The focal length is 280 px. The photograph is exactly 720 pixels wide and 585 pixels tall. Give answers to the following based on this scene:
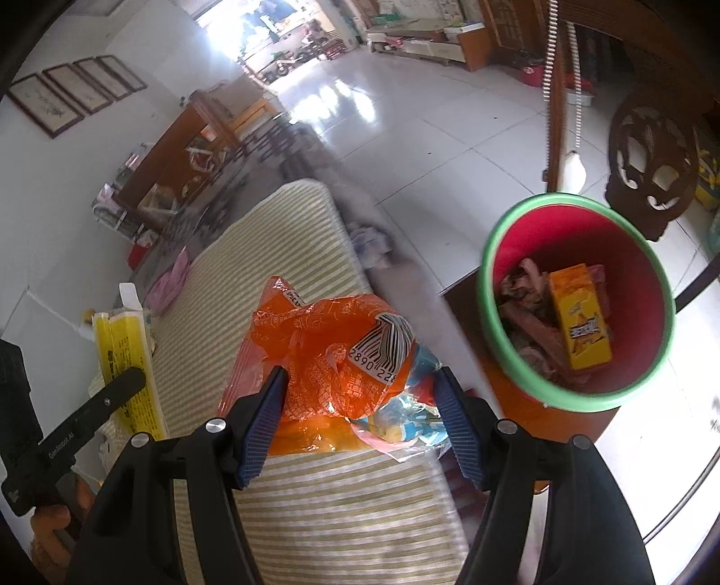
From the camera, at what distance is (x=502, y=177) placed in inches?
41.71

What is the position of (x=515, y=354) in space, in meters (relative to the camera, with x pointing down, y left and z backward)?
(0.046, -0.139, -0.217)

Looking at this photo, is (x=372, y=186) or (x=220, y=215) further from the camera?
(x=372, y=186)

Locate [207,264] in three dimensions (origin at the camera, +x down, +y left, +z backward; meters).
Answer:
(-0.061, 0.240, -0.383)

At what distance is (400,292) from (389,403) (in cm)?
12.4

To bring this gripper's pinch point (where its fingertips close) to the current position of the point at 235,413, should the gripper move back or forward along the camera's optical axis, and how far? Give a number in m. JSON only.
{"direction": "back", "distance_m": 0.050}

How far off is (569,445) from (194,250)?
21.74 inches

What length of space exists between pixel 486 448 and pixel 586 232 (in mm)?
356

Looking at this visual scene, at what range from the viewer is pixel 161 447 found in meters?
0.061

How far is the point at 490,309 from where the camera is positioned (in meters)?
0.244

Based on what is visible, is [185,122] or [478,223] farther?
[478,223]

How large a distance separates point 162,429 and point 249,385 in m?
0.118

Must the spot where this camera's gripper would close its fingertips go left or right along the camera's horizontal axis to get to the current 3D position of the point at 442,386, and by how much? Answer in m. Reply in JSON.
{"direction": "right", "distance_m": 0.030}

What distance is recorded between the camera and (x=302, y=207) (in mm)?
314

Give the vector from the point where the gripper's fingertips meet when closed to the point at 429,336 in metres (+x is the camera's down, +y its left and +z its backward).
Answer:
(-0.012, -0.049, -0.066)

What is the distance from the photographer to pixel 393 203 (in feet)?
4.210

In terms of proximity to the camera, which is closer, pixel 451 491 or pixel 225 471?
pixel 225 471

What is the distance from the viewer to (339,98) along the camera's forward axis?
218.6 cm

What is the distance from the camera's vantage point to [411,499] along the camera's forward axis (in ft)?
0.481

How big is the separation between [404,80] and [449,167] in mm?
1419

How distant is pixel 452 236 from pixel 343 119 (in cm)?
158.9

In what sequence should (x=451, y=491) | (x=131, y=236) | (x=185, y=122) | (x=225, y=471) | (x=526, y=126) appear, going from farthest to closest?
(x=526, y=126) > (x=131, y=236) > (x=185, y=122) > (x=451, y=491) > (x=225, y=471)

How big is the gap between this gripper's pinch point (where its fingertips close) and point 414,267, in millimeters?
141

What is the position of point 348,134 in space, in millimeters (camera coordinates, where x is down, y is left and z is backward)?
(-1235, 86, -1765)

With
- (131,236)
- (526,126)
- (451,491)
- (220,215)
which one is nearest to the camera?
(451,491)

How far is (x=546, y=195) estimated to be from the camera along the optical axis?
0.255m

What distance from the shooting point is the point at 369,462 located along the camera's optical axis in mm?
171
